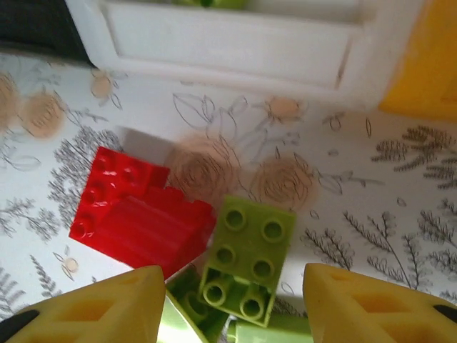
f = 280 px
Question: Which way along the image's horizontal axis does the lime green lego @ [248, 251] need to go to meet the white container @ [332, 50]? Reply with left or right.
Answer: right

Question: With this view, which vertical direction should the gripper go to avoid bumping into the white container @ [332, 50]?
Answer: down

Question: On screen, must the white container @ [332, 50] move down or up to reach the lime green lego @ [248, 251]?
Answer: down

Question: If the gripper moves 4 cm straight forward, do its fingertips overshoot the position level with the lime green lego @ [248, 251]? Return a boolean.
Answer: true

